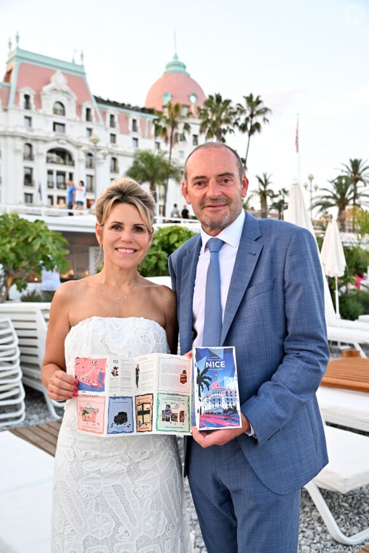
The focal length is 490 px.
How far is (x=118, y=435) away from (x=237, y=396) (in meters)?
0.53

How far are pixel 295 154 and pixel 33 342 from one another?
4.47m

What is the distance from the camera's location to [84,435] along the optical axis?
223 cm

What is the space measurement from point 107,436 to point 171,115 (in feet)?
157

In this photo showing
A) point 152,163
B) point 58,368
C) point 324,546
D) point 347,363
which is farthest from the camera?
point 152,163

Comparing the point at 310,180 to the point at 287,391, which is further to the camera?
the point at 310,180

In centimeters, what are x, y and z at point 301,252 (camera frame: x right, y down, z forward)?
(48, -10, 202)

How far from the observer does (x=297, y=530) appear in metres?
2.10

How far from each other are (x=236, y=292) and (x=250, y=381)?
14.6 inches

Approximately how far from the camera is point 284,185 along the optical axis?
54.8m

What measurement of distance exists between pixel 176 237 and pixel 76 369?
8.79 metres

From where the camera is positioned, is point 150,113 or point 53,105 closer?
point 53,105

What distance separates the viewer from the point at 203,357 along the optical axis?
182 cm

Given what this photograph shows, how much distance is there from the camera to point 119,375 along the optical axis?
1982 mm

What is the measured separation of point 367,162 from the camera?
145 ft

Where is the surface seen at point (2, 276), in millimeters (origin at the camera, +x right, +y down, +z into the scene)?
(-3757, 7, 10133)

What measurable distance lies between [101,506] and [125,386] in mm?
625

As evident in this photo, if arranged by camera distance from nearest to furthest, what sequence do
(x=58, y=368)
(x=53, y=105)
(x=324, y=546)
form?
1. (x=58, y=368)
2. (x=324, y=546)
3. (x=53, y=105)

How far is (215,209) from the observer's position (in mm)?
2164

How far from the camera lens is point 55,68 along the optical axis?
56.4 m

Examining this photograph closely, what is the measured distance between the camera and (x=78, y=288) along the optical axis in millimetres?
2480

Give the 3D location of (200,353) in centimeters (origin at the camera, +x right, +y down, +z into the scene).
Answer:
(6, 29, 183)

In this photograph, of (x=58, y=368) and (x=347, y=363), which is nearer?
(x=58, y=368)
